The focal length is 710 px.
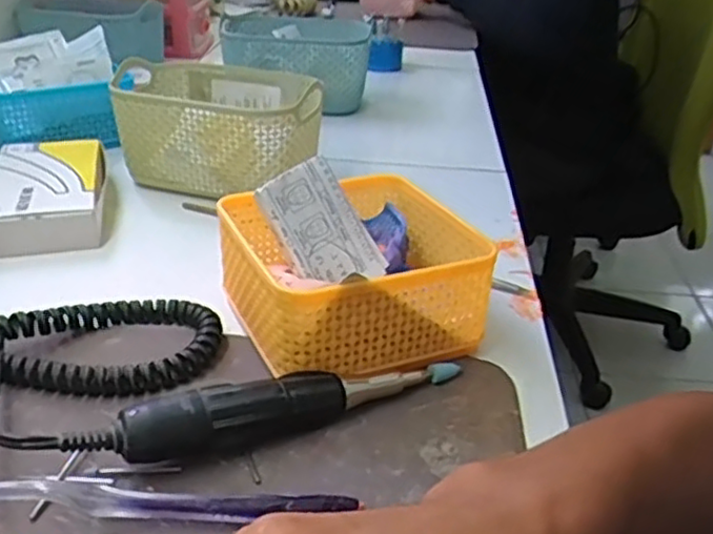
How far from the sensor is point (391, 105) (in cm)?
89.2

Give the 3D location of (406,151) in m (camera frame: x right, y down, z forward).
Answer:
(0.055, -0.128, 0.787)

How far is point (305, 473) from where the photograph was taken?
1.071 feet

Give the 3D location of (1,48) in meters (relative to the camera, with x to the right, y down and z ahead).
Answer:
(-0.352, -0.217, 0.705)

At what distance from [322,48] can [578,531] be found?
2.105 ft

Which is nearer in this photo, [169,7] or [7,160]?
[7,160]

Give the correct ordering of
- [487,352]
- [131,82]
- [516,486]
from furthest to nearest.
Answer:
[131,82]
[487,352]
[516,486]

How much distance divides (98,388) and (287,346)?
0.328 feet

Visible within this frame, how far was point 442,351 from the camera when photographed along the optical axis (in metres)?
0.399

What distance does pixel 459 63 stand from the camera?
105.1cm

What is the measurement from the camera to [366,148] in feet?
2.615

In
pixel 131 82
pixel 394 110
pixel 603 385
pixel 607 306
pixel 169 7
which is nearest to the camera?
pixel 131 82

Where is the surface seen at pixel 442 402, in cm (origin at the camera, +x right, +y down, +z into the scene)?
(4.5, 7.1, 37.5)

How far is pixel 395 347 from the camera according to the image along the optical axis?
15.10 inches

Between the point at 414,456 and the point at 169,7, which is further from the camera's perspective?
the point at 169,7

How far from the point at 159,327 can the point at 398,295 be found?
15.0 centimetres

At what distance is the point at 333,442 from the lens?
0.347 metres

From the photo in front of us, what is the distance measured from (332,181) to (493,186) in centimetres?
27.9

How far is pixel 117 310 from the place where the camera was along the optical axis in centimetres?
41.9

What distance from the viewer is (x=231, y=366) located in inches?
15.47

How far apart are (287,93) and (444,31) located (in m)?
0.706

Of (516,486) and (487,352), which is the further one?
(487,352)

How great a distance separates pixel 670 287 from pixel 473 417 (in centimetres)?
211.9
